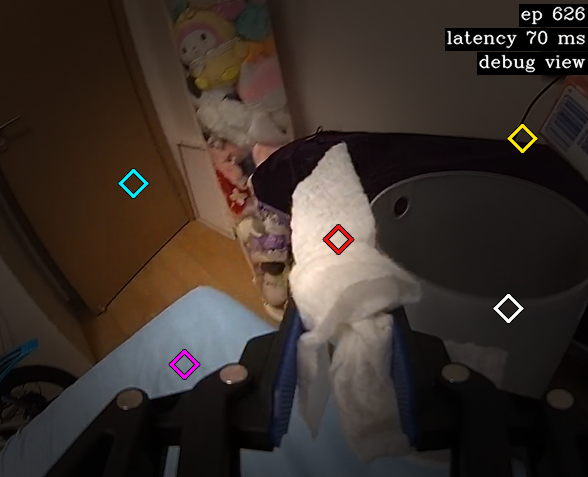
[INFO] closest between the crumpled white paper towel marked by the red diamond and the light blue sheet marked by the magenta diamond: crumpled white paper towel
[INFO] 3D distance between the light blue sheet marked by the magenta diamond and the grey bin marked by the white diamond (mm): 526
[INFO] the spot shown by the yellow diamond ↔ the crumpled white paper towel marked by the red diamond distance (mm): 602
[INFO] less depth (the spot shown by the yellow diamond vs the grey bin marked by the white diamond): grey bin marked by the white diamond
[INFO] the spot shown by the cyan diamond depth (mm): 1598
